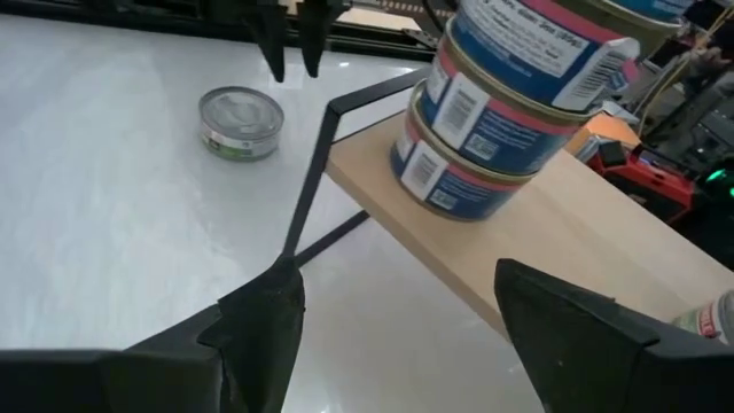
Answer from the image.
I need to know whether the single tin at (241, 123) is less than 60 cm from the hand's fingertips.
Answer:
Yes.
